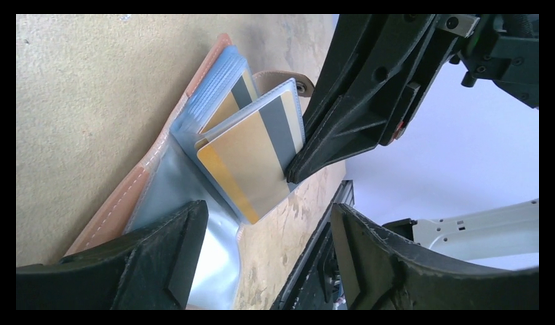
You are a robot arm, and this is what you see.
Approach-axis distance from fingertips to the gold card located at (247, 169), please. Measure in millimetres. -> 15
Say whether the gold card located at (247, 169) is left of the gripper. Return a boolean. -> true
